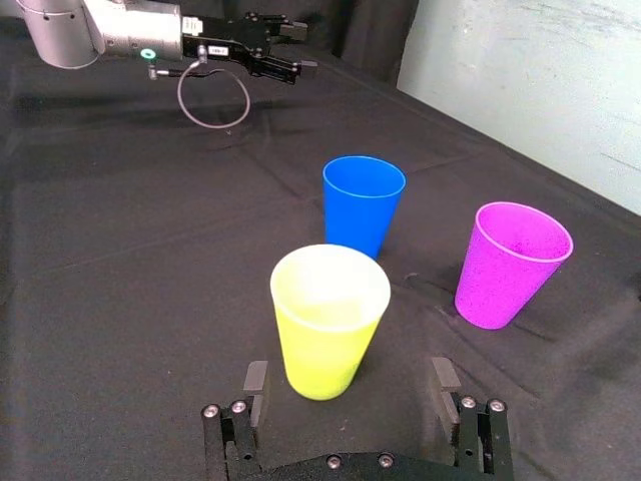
Checking: how far is the point at <596, 260> from my camera right now? 385 millimeters
how much further back is the point at <210, 14> compared to the point at <370, 153> 311 millimeters
What is the depth value of the point at <15, 393>? 234 millimeters
